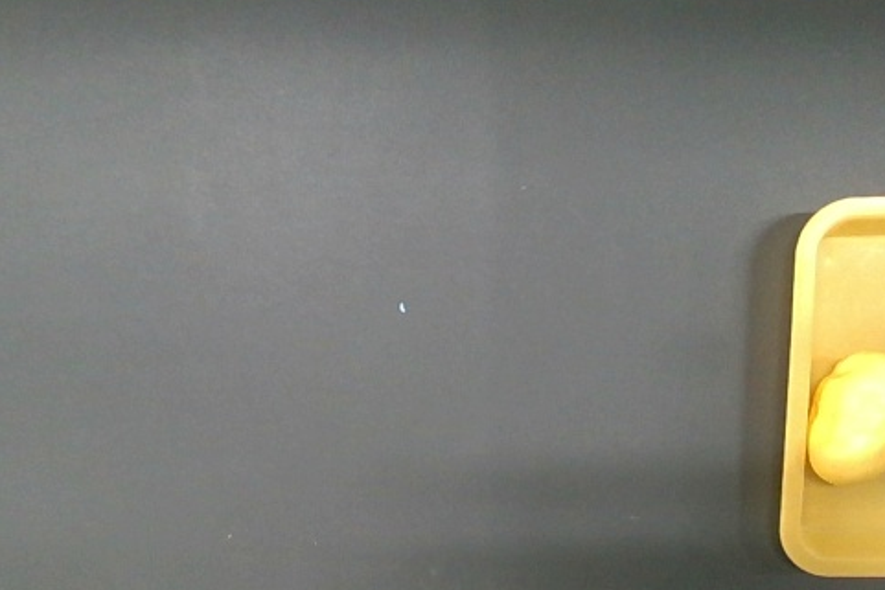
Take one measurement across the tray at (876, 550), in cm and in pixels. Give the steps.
Real span ~ 25.8 cm
Edge pixels: (873, 199), (873, 576)
Span in pixels = 576 - 199 = 377 px
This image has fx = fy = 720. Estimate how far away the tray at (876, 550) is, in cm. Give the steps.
Distance = focal length * real span / span in pixels = 720 * 25.8 / 377 = 49.3 cm
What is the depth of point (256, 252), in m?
0.519
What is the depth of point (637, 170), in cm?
49.7
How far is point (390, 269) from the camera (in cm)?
51.5
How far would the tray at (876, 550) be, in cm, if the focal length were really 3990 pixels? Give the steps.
Distance = focal length * real span / span in pixels = 3990 * 25.8 / 377 = 273.1 cm
